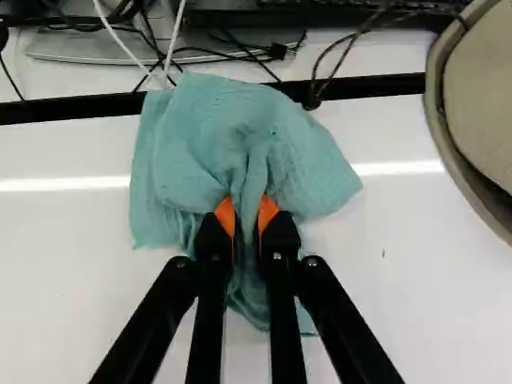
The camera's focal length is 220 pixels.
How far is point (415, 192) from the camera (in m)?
0.216
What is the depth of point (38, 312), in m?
0.182
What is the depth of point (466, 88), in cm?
23.8
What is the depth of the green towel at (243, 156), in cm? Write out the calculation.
True size ≈ 14.9 cm
Endpoints: (183, 248), (284, 95)
Size in the image = √((284 − 183)² + (248 − 95)²) = 183 px
Distance from the camera = focal length × true size / size in the image = 220 × 14.9 / 183 = 17.9 cm
